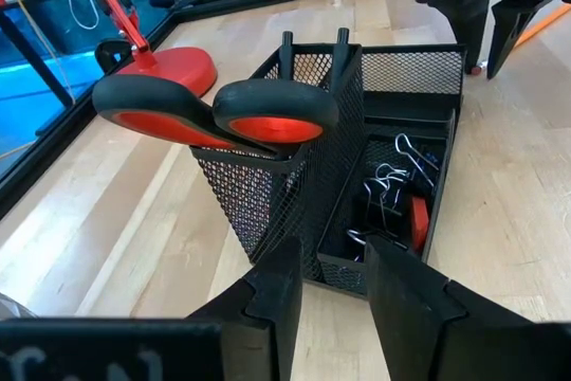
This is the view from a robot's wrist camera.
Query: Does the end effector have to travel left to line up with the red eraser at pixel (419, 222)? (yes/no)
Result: no
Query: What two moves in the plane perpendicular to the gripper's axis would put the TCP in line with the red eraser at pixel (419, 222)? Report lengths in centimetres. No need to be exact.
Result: right 6, down 3
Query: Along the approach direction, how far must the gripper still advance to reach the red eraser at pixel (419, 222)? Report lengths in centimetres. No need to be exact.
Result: 8
